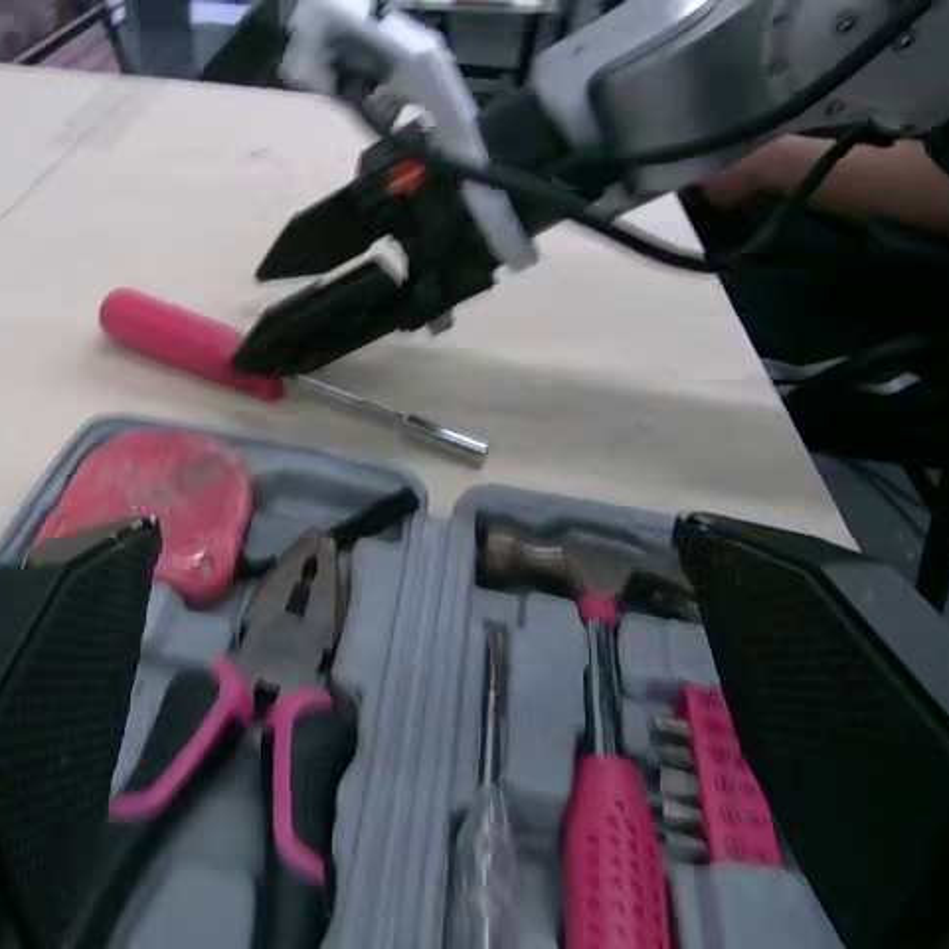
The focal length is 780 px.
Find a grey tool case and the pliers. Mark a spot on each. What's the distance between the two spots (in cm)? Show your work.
Grey tool case: pixel (412, 651), depth ≈ 20.8 cm
Pliers: pixel (275, 681), depth ≈ 19.9 cm
Difference across the image ≈ 3.6 cm
Depth difference = 20.8 − 19.9 = 0.9 cm
Straight-line distance = √(difference across the image² + depth difference²) = √(3.6² + 0.9²) = 3.7 cm
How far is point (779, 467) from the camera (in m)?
0.301
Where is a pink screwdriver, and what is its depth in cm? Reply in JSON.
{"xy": [145, 325], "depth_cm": 32.3}
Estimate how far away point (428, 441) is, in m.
0.294
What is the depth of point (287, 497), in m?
0.253
